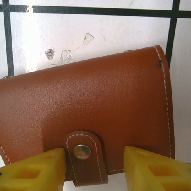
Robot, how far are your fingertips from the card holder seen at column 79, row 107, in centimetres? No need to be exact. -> 3
